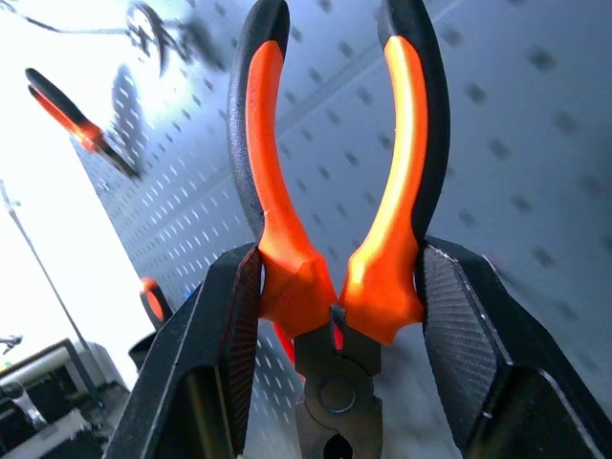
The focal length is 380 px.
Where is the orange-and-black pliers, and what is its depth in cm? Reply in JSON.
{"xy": [48, 95], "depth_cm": 32.6}
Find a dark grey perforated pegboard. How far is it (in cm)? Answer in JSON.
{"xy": [526, 201], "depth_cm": 15.1}
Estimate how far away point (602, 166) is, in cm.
12.9
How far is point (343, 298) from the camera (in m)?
0.09
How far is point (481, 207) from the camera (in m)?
0.16
